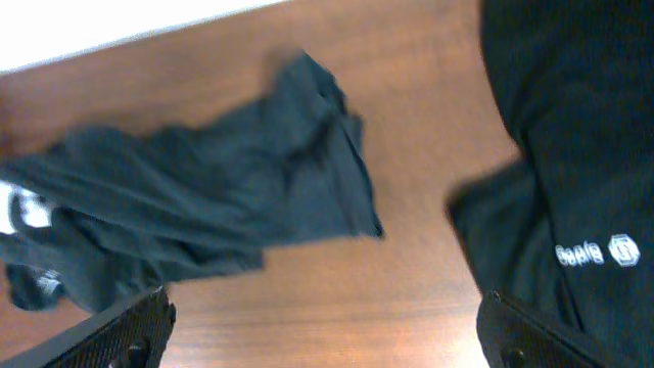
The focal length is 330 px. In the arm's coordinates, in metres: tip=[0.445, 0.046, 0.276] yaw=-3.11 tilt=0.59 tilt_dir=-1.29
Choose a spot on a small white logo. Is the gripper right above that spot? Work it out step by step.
Small white logo: at (623, 248)
Where the gripper would land: (366, 249)
Gap right in the image ~ 0.250 m
Gap up in the image ~ 0.005 m
Image right, in the arm's axes = (cos(yaw), sin(yaw)) = (cos(-3.11), sin(-3.11)) = (-1.000, -0.032)
Image up, in the arm's axes = (-sin(yaw), cos(yaw)) = (0.032, -1.000)
Move = gap right * image right + gap up * image up = 0.250 * (-1.000, -0.032) + 0.005 * (0.032, -1.000) = (-0.250, -0.013) m
Target = tip + move = (0.445, 0.046) + (-0.250, -0.013) = (0.195, 0.033) m
Length of the move = sqrt((-0.250)**2 + (-0.013)**2) = 0.250 m
Lined up (within 0.02 m)? 0.250 >= 0.02, so no
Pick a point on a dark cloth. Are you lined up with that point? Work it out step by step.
Dark cloth: at (178, 199)
Where the gripper would land: (366, 249)
Gap right in the image ~ -0.216 m
Gap up in the image ~ 0.054 m
Image right, in the arm's axes = (cos(yaw), sin(yaw)) = (cos(-3.11), sin(-3.11)) = (-1.000, -0.032)
Image up, in the arm's axes = (-sin(yaw), cos(yaw)) = (0.032, -1.000)
Move = gap right * image right + gap up * image up = -0.216 * (-1.000, -0.032) + 0.054 * (0.032, -1.000) = (0.218, -0.047) m
Target = tip + move = (0.445, 0.046) + (0.218, -0.047) = (0.663, -0.001) m
Length of the move = sqrt(0.218**2 + (-0.047)**2) = 0.223 m
Lined up (within 0.02 m)? 0.223 >= 0.02, so no
